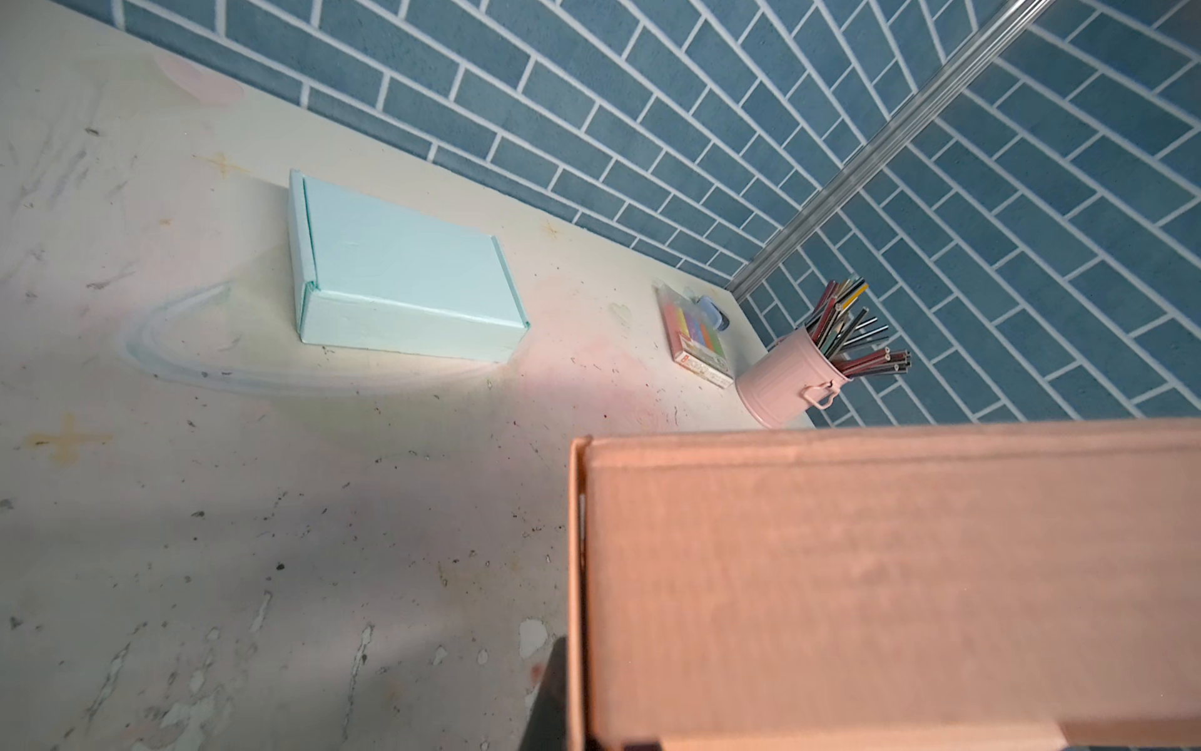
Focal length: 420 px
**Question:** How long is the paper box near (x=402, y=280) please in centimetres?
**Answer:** At full length, the paper box near (x=402, y=280) measures close to 15.4 centimetres.

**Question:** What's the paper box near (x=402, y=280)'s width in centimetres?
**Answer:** Edge to edge, the paper box near (x=402, y=280) spans 10.8 centimetres.

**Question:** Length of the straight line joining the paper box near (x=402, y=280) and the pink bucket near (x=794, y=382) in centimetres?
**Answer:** The actual distance between the paper box near (x=402, y=280) and the pink bucket near (x=794, y=382) is close to 48.6 centimetres.

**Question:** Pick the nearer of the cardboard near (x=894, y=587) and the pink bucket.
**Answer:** Looking at the cardboard near (x=894, y=587) and the pink bucket, what sits nearer the lens is the cardboard.

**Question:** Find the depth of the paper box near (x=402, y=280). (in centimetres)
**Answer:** Along the camera's viewing axis, the paper box near (x=402, y=280) is 28.5 centimetres out.

